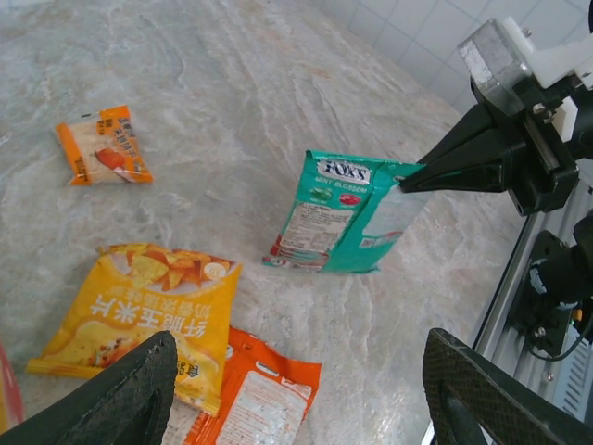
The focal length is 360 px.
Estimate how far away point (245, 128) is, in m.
0.480
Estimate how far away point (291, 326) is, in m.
0.355
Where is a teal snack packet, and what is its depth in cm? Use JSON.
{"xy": [345, 215], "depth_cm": 30.0}
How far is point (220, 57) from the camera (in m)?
0.543
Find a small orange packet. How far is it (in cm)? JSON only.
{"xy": [105, 146], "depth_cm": 37.4}
